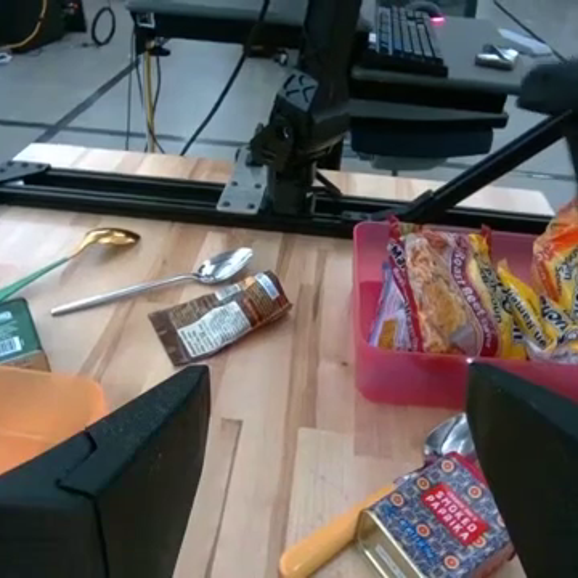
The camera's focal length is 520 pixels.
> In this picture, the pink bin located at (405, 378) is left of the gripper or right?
Relative to the gripper, the pink bin located at (405, 378) is on the right.
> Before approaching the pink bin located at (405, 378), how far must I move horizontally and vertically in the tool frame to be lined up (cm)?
To line the gripper up with the pink bin located at (405, 378) in its own frame, it should move 7.6 cm to the right and 14.6 cm down.
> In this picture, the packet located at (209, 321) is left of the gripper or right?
Relative to the gripper, the packet located at (209, 321) is on the left.
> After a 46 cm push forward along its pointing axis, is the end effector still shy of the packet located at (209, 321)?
no
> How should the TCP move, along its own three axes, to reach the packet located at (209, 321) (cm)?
The fingertips will meet the packet located at (209, 321) after a gripper-frame move of 9.0 cm to the left, 13.6 cm down and 35.2 cm forward.
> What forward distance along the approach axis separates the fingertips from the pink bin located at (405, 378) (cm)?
Counting only the direction the gripper points, the pink bin located at (405, 378) is ahead of the jaw tips by 26.5 cm.
